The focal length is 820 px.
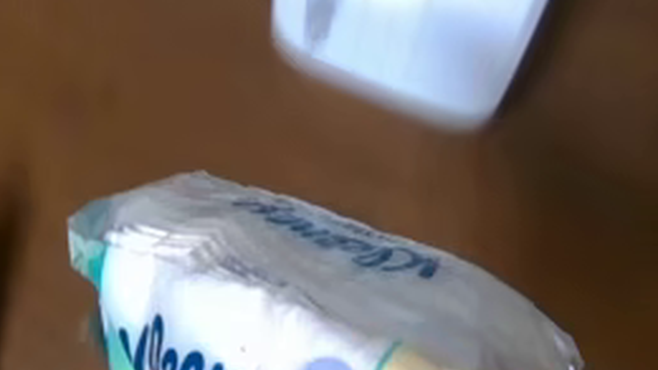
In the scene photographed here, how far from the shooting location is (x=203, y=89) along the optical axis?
324 mm

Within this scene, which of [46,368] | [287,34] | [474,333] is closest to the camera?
[474,333]

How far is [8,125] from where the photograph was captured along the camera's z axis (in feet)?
1.041

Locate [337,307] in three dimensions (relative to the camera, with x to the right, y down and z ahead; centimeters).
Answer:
(0.1, 1.2, 7.6)

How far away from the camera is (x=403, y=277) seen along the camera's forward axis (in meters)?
0.085

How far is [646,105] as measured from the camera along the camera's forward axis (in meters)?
0.326

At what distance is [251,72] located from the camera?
1.073ft

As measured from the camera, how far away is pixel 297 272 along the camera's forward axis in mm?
84

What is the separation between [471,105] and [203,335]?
24.3cm

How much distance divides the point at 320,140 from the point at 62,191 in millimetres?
99

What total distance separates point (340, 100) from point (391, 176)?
3.6 cm

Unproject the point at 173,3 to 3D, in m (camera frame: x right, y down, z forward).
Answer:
(-0.062, -0.071, 0.337)

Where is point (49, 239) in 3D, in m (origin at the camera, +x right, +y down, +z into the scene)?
(-0.104, 0.020, 0.302)

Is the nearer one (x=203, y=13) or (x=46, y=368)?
(x=46, y=368)

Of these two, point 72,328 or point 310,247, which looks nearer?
point 310,247

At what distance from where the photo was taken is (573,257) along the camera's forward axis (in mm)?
303

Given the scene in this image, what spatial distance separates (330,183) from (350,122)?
0.026 meters

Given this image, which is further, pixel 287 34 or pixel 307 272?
pixel 287 34

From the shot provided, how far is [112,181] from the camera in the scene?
1.018 feet

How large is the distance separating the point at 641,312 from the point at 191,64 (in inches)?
7.62

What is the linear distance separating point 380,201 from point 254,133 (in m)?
0.055

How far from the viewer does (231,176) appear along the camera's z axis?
312 millimetres

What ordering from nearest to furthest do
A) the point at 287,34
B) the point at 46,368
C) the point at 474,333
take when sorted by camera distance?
the point at 474,333
the point at 46,368
the point at 287,34
